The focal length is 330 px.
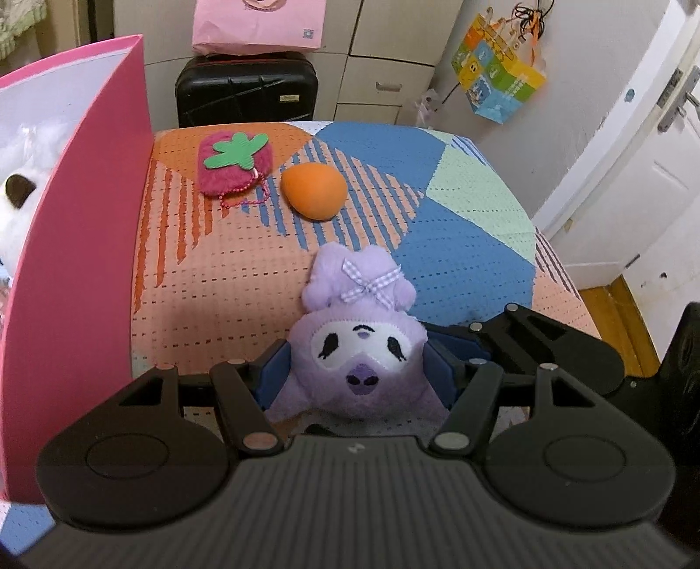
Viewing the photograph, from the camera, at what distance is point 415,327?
0.151 meters

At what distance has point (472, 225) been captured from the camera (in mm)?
280

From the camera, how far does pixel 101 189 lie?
0.413ft

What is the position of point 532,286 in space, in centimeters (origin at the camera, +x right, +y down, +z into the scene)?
(15.7, 1.5, 25.6)

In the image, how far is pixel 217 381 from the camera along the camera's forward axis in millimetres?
88

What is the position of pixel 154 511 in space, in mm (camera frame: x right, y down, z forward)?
(-32, 39, 34)

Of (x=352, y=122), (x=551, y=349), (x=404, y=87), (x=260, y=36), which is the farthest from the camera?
(x=404, y=87)

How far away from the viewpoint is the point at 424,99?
1.048 metres

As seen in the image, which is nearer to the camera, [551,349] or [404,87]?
[551,349]

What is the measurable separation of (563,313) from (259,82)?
0.743 m

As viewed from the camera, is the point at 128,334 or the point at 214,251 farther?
the point at 214,251

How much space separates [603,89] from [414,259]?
2.187ft

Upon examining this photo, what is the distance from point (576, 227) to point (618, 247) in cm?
44.3

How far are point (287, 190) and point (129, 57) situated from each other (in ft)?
0.508

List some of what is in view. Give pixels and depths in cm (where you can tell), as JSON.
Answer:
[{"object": "pink box", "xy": [83, 244], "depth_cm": 10.4}, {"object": "purple plush toy", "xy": [359, 350], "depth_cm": 13.9}, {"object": "white door", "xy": [647, 174]}, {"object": "pink bag", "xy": [258, 24], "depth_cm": 58.1}, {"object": "table", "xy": [460, 228], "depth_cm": 27.3}, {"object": "white plush", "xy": [19, 205]}]

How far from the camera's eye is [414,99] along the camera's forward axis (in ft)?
3.549

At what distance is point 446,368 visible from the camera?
0.372 feet

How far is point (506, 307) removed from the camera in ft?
0.583
